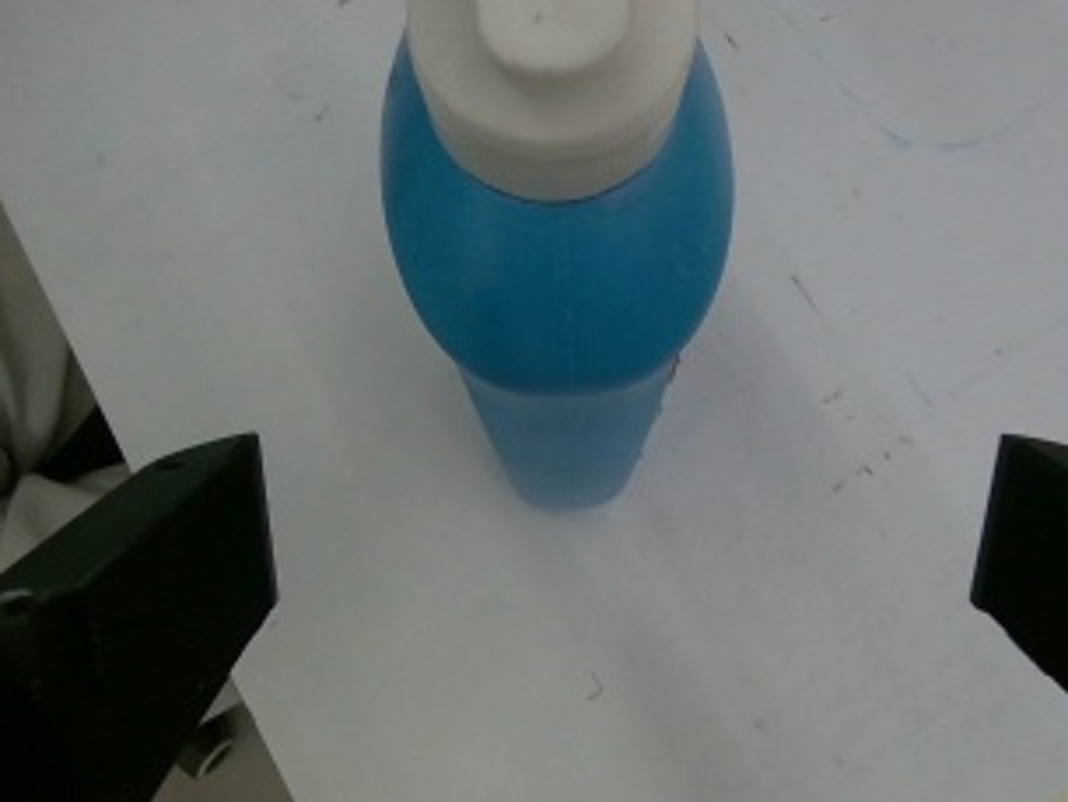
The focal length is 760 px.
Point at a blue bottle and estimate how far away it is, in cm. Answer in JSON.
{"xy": [555, 131], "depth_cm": 7.9}
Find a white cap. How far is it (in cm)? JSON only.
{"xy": [551, 75], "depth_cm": 7.4}
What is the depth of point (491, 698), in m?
0.248
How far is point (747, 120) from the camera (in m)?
0.291
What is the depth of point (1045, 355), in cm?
26.9
